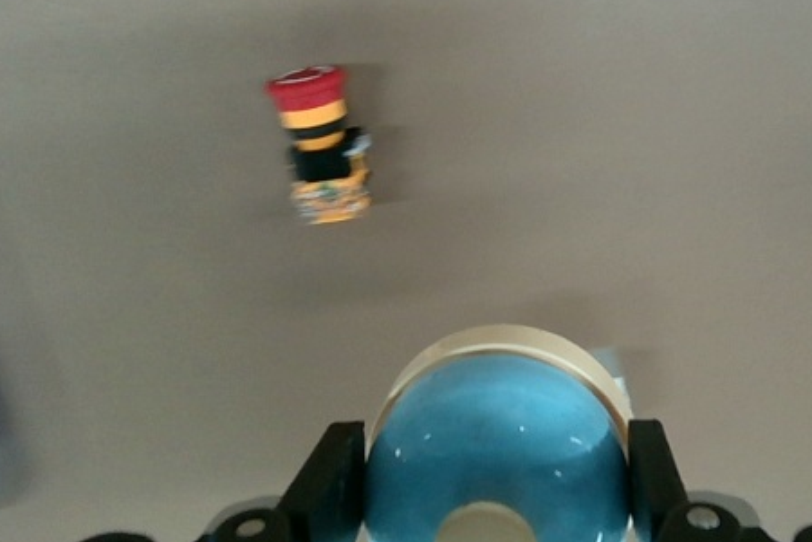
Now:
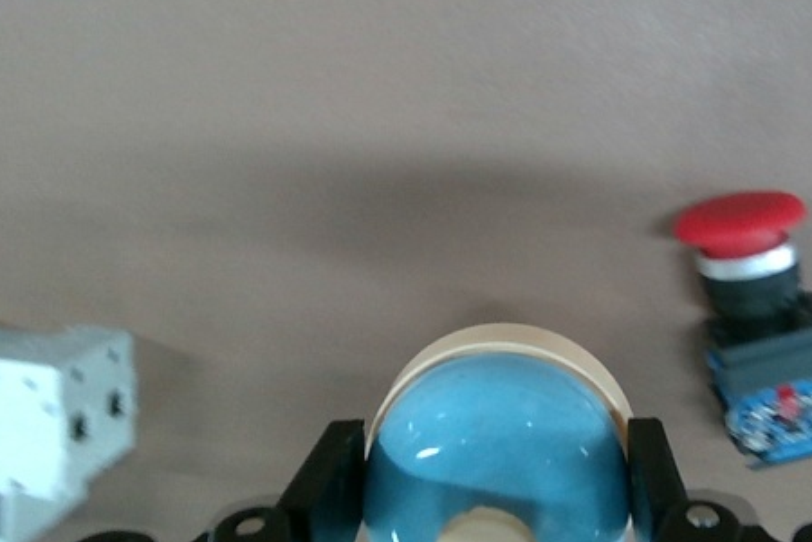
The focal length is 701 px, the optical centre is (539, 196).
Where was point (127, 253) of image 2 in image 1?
[603, 309]
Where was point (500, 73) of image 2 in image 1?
[798, 162]
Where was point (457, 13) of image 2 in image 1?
[770, 137]
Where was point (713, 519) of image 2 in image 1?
on the gripper
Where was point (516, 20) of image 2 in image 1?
[804, 133]
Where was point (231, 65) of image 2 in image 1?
[648, 197]
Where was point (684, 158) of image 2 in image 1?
out of view
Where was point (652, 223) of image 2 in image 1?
out of view
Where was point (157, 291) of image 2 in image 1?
[624, 323]
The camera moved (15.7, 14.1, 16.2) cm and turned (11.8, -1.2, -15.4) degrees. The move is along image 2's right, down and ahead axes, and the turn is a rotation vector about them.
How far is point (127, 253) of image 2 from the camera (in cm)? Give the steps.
Same point in image 1: (603, 309)
Lens distortion: small
With the camera's turn undone = (603, 309) rotated by (-11.8, 1.2, 15.4) degrees = (567, 479)
Disparity in x = 567 - 127 = 440 px
Pixels from centre = 567 - 539 = 28 px
Depth = (focal length × move right - pixels from centre × move ahead) / disparity = (701 × 15.7 - 28 × 16.2) / 440 = (11005.7 - 453.6) / 440 = 10552.1 / 440 = 24.0 cm
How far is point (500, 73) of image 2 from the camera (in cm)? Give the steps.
Same point in image 1: (798, 162)
Lens distortion: small
With the camera's turn undone = (798, 162) rotated by (-11.8, 1.2, 15.4) degrees = (801, 381)
Disparity in y = 381 - 73 = 308 px
Pixels from centre = 381 - 196 = 185 px
Depth = (focal length × move down - pixels from centre × move ahead) / disparity = (701 × 14.1 - 185 × 16.2) / 308 = (9884.1 - 2997) / 308 = 6887.1 / 308 = 22.4 cm
